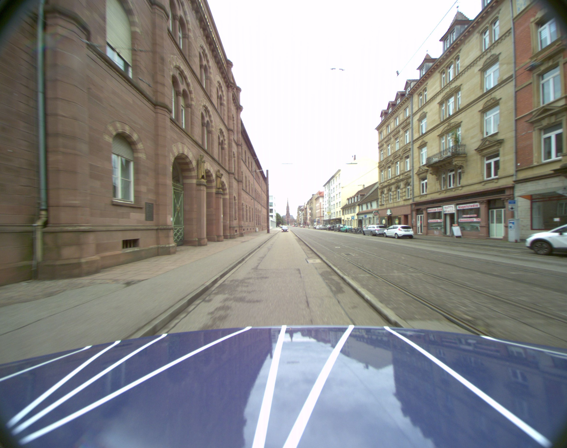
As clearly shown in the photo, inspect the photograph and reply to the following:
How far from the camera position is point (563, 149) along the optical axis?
11.7 metres

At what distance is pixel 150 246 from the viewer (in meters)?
9.13

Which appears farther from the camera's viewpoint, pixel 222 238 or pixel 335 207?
pixel 335 207

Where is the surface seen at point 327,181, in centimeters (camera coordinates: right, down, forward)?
(1637, -1688, 7555)

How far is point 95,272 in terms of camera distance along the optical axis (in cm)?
594

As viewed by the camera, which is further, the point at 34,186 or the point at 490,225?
the point at 490,225

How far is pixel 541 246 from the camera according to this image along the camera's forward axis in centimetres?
916

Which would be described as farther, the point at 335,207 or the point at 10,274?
the point at 335,207

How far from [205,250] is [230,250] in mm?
1572

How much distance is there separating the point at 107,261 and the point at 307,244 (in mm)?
11702

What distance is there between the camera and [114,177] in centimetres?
775

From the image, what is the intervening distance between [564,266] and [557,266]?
0.50 ft

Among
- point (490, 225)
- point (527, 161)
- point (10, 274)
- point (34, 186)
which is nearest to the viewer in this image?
point (10, 274)

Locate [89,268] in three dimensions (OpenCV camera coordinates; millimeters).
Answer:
(-5651, 1220, 5774)

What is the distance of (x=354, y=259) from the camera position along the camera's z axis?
843 centimetres

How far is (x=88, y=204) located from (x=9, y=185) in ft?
5.11

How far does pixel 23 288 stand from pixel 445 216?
28211 mm

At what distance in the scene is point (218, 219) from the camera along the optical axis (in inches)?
703

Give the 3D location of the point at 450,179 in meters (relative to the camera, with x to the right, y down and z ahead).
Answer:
(18.75, -5.25, 22.52)

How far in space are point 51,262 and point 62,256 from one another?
248 millimetres

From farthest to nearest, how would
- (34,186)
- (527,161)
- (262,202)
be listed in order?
(262,202), (527,161), (34,186)

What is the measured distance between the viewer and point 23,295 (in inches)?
179

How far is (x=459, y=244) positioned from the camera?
13998mm
